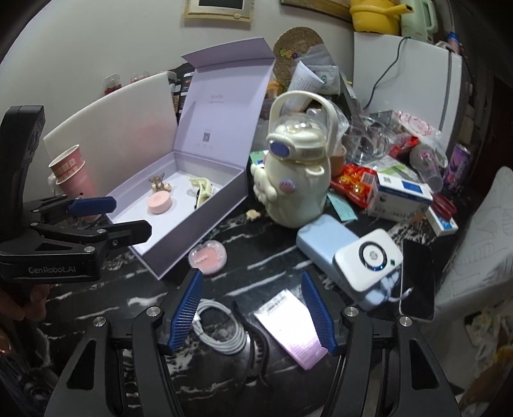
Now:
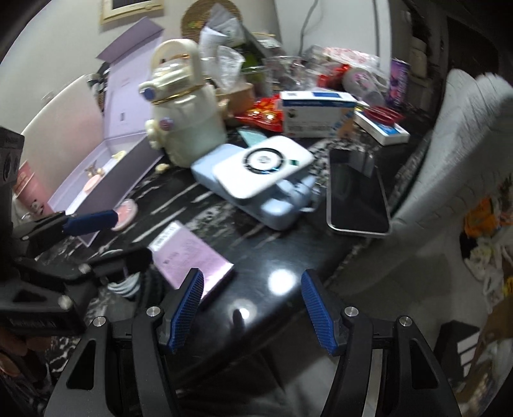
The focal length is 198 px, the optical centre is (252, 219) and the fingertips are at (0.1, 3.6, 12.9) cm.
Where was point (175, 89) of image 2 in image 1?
[308, 155]
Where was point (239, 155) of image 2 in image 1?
[355, 245]
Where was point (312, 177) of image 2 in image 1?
[397, 273]
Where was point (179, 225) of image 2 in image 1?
[291, 296]
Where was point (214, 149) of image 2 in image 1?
[317, 219]
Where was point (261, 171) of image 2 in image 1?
[372, 268]
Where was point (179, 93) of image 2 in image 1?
[311, 161]
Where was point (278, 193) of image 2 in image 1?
[377, 286]
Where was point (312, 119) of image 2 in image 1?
[395, 206]
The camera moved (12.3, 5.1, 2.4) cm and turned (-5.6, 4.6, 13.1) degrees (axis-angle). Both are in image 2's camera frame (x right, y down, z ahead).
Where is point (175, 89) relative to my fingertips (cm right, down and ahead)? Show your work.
Same point in image 1: (308, 155)
Lens distortion: too large to triangulate
Estimated depth: about 18.9 cm
Right of the camera: about -9.4 cm
Down from the camera: about -15.8 cm
From the fingertips = (right, down, depth) - fingertips = (-9.4, -15.8, 18.9) - (0.1, 3.6, 12.9) = (-9.5, -19.4, 6.0) cm
Between the fingers? no
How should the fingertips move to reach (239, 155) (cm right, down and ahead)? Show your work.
Same point in image 1: (355, 245)
Lens distortion: too large to triangulate
Estimated depth: about 20.2 cm
Right of the camera: about -1.3 cm
Down from the camera: about -6.8 cm
From the fingertips = (right, down, depth) - fingertips = (-1.3, -6.8, 20.2) - (0.1, 3.6, 12.9) = (-1.4, -10.4, 7.3) cm
Between the fingers? no
